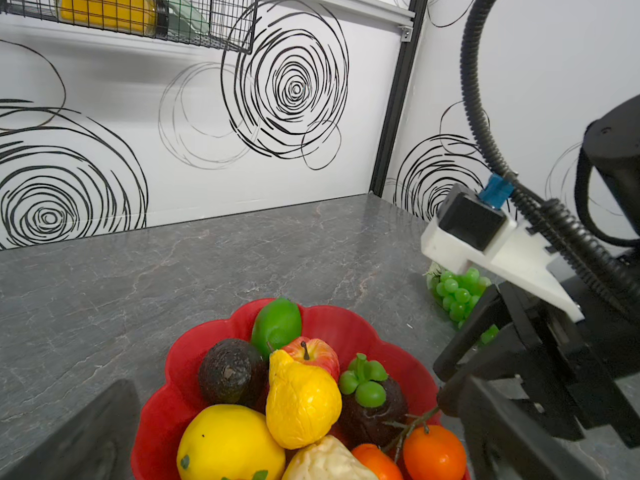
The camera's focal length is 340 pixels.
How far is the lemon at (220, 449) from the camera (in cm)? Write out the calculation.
Real span ≈ 6.2 cm
Edge pixels: (176, 461), (271, 436)
Span in the image = √((271 − 176)² + (461 − 436)²) = 98 px
Distance = focal length × real span ÷ span in the image = 340 × 6.2 ÷ 98 = 21.5 cm
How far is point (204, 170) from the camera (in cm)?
67.8
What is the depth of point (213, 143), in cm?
67.1
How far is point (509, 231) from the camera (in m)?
0.198
